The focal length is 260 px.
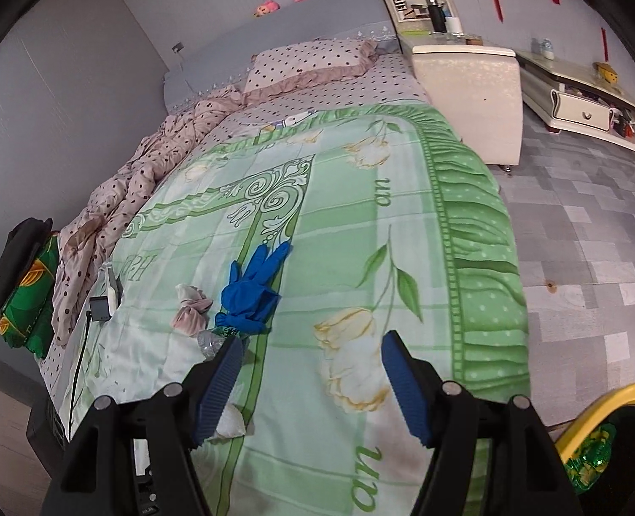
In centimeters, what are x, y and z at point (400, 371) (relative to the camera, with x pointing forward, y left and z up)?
(9.3, -3.4, -4.5)

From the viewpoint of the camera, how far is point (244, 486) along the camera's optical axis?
0.592ft

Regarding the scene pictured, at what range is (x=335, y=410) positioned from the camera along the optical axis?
0.214 metres

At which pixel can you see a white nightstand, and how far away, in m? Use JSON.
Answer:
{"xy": [467, 100], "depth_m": 0.763}

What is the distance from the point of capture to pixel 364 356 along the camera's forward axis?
0.236m

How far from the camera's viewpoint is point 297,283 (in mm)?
334

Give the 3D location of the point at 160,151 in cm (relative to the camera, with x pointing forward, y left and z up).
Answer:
(123.8, 92.4, 65.0)

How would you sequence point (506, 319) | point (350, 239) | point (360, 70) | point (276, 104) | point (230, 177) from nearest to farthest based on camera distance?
point (506, 319) < point (350, 239) < point (230, 177) < point (360, 70) < point (276, 104)

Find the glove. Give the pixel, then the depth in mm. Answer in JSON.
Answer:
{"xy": [250, 289], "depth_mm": 333}

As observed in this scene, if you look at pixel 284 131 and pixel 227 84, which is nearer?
pixel 284 131

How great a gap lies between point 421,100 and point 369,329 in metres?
0.771

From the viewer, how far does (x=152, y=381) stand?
322mm

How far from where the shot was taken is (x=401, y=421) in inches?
7.27

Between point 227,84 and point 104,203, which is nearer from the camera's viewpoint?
point 104,203

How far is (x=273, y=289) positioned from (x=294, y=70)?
4.535ft

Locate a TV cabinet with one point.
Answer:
(585,100)

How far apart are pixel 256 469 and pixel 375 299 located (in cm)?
22.2

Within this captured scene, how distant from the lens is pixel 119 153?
1.469m

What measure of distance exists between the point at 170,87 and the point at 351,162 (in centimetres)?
236.3

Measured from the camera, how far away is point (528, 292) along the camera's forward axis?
63.5 centimetres
